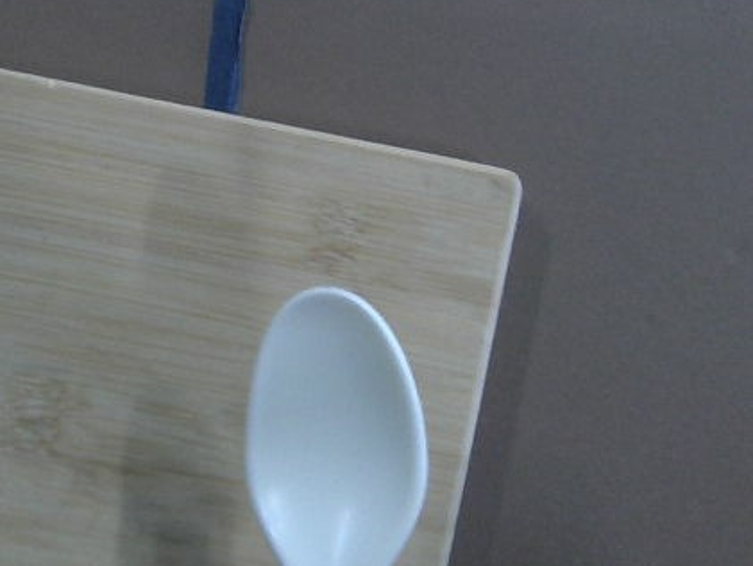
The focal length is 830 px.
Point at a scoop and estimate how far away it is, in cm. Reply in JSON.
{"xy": [337, 437], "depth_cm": 15.8}
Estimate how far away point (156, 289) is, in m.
0.20
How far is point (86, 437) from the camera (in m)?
0.20
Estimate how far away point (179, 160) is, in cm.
20.6
